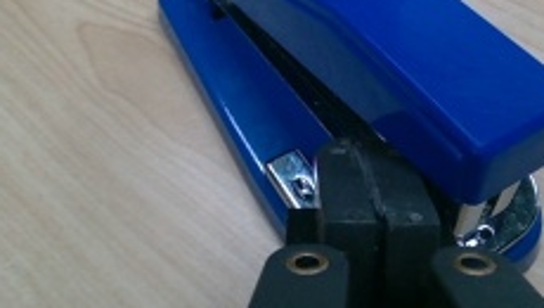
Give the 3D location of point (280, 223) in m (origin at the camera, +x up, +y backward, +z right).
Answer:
(-0.016, -0.119, 0.002)

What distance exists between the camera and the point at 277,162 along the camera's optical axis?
4.57 inches

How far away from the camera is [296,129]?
0.126 m

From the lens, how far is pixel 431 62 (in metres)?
0.085

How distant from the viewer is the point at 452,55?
0.281ft

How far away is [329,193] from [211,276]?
0.172ft

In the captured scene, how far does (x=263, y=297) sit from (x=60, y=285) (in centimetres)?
8.1

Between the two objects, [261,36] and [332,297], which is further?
[261,36]

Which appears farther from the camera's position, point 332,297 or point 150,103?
point 150,103

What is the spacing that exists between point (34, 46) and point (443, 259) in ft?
0.509

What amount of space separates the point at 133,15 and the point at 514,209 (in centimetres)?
13.9

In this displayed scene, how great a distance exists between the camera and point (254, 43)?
0.500 feet

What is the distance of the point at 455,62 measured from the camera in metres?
0.084

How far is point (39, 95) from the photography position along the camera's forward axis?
16.4cm

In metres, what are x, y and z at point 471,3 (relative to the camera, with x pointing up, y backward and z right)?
(0.053, -0.174, 0.070)

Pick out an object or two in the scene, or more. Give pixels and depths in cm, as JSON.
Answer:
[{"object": "shiny blue plastic stapler", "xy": [374, 50], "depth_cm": 8.9}]

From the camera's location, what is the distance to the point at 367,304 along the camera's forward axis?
0.079m

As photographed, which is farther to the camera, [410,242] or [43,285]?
[43,285]
